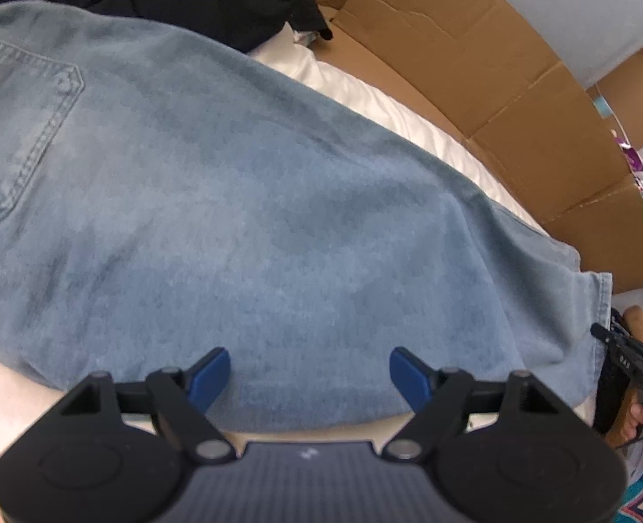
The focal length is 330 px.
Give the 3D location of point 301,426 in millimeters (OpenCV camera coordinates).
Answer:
(-12, 100, 182)

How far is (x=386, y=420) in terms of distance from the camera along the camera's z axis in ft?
0.70

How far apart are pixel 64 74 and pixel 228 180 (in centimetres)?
15.8

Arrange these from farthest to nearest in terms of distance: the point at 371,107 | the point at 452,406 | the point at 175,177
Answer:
the point at 371,107 → the point at 175,177 → the point at 452,406

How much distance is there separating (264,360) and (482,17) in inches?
19.98

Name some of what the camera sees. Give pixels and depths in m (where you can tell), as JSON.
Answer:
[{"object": "back pocket", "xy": [18, 138]}, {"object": "white bedding", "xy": [370, 94], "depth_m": 0.346}]

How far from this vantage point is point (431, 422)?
0.07 metres

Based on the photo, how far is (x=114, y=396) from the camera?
71 millimetres

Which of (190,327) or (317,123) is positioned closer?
(190,327)

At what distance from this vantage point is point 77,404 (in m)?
0.07

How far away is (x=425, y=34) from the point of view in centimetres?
39.0

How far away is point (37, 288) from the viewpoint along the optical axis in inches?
5.20

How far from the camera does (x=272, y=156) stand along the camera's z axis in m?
0.24

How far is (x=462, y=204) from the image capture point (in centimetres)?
33.9

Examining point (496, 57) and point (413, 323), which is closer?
point (413, 323)

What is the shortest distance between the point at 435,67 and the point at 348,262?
387 millimetres

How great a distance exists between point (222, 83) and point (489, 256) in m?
0.31

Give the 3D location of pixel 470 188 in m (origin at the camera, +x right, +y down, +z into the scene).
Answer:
(0.167, -0.083, 0.336)
